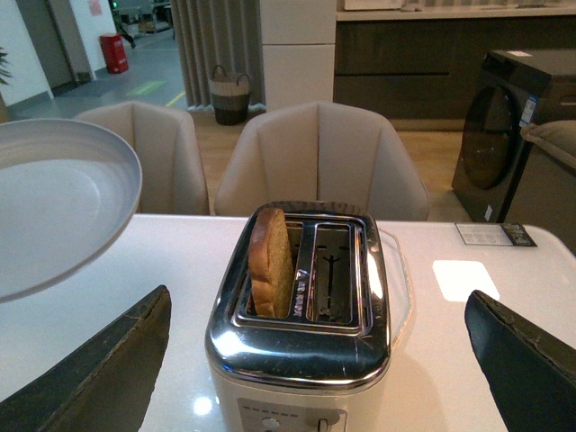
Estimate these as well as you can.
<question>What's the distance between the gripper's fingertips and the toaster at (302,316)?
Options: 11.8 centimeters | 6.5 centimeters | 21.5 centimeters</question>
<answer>21.5 centimeters</answer>
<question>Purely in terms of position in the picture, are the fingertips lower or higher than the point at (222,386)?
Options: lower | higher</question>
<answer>higher</answer>
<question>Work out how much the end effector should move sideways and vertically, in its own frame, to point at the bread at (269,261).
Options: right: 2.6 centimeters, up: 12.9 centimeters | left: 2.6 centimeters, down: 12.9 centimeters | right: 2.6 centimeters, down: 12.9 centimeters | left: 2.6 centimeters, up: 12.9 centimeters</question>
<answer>left: 2.6 centimeters, down: 12.9 centimeters</answer>
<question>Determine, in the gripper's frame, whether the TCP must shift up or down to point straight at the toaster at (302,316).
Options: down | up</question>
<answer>down</answer>
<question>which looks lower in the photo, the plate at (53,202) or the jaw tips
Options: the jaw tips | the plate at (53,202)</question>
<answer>the jaw tips</answer>
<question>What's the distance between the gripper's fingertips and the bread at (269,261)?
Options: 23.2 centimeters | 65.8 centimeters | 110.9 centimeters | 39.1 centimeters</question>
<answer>23.2 centimeters</answer>
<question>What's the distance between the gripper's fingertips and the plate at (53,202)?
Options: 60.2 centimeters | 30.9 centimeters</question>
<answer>30.9 centimeters</answer>
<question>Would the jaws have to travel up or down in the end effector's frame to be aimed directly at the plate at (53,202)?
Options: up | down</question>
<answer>down</answer>
